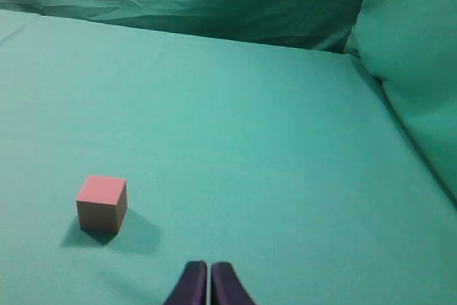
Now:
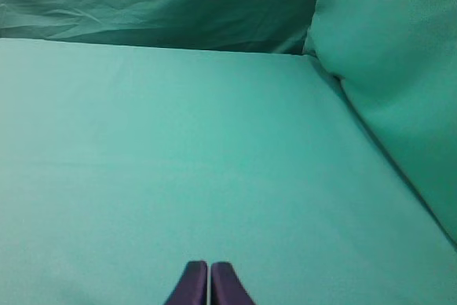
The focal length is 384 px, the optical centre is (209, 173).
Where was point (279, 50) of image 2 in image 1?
[319, 47]
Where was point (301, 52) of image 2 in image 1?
[342, 50]
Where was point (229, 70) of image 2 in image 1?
[268, 64]
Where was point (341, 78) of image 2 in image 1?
[383, 80]
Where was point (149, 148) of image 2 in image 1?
[186, 137]
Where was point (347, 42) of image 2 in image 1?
[394, 45]
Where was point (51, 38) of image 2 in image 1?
[93, 19]
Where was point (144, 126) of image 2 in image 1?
[181, 115]
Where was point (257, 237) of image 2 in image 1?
[291, 235]
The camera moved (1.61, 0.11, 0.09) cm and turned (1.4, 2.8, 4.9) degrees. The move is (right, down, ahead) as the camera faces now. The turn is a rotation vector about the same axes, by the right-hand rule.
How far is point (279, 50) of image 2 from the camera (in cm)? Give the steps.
Same point in image 1: (319, 47)
Lens distortion: small
With the camera's turn undone = (319, 47) rotated by (-1.4, -2.8, -4.9) degrees = (288, 51)
Parallax in x = 288 - 279 = 9 px, too small to triangulate
Depth by eye ≈ 68.5 cm
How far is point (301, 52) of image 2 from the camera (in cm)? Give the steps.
Same point in image 1: (342, 50)
Lens distortion: small
With the camera's turn undone = (342, 50) rotated by (-1.4, -2.8, -4.9) degrees = (310, 52)
Parallax in x = 310 - 301 = 9 px, too small to triangulate
Depth by eye ≈ 68.3 cm
